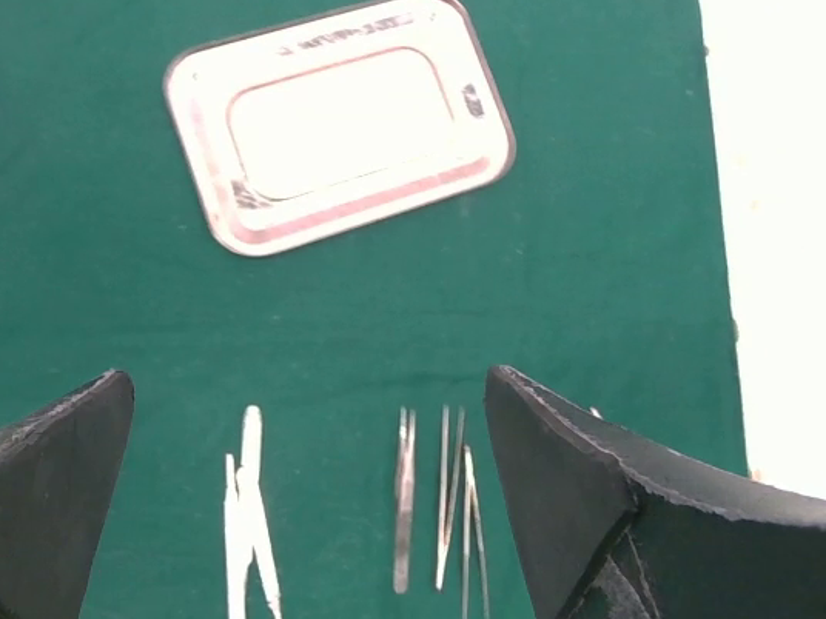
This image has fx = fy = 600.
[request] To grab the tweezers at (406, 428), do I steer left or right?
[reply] Right
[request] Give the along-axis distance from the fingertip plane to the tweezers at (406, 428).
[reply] Approx. 13.2cm
